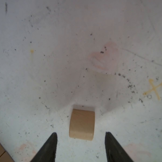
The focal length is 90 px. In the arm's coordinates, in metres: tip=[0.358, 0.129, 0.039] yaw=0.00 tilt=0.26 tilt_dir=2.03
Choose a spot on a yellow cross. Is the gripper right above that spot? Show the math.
Yellow cross: at (154, 89)
Spot straight below the gripper: (81, 130)
Offset right in the picture ≈ 0.083 m
Offset up in the picture ≈ 0.044 m
Picture right, in the arm's axes = (cos(yaw), sin(yaw)) = (cos(0.00), sin(0.00)) = (1.000, 0.000)
Picture up, in the arm's axes = (-sin(yaw), cos(yaw)) = (0.000, 1.000)
Move = offset right × picture right + offset up × picture up = 0.083 × (1.000, 0.000) + 0.044 × (0.000, 1.000) = (0.083, 0.044) m
Target = tip + move = (0.358, 0.129) + (0.083, 0.044) = (0.441, 0.173) m
Length of the move = √(0.083² + 0.044²) = 0.094 m
Lined up (within 0.02 m)? 0.094 ≥ 0.02, so no
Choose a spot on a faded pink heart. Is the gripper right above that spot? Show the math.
Faded pink heart: at (105, 57)
Spot straight below the gripper: (81, 130)
Offset right in the picture ≈ 0.026 m
Offset up in the picture ≈ 0.077 m
Picture right, in the arm's axes = (cos(yaw), sin(yaw)) = (cos(0.00), sin(0.00)) = (1.000, 0.000)
Picture up, in the arm's axes = (-sin(yaw), cos(yaw)) = (0.000, 1.000)
Move = offset right × picture right + offset up × picture up = 0.026 × (1.000, 0.000) + 0.077 × (0.000, 1.000) = (0.026, 0.077) m
Target = tip + move = (0.358, 0.129) + (0.026, 0.077) = (0.384, 0.206) m
Length of the move = √(0.026² + 0.077²) = 0.081 m
Lined up (within 0.02 m)? 0.081 ≥ 0.02, so no
